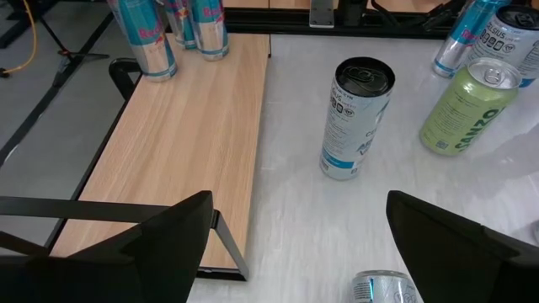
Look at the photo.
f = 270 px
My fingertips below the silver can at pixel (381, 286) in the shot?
no
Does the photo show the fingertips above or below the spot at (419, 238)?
above
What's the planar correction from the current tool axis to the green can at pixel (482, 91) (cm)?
right by 22.0 cm, up by 1.9 cm
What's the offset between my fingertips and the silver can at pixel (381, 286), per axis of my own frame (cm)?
right by 8.7 cm, down by 13.7 cm, forward by 9.0 cm
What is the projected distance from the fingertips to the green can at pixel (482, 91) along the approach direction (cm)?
20.6 cm
